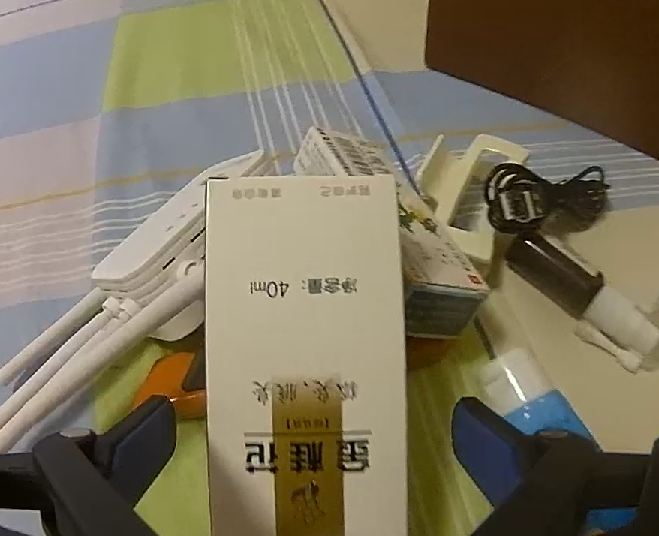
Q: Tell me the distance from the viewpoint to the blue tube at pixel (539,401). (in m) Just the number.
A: 0.20
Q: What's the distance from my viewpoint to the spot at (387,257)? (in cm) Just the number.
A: 16
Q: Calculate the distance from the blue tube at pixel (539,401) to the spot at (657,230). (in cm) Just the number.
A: 15
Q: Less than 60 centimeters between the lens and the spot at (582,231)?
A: yep
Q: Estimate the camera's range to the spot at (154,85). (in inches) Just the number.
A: 14
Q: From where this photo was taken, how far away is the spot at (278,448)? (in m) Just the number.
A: 0.15
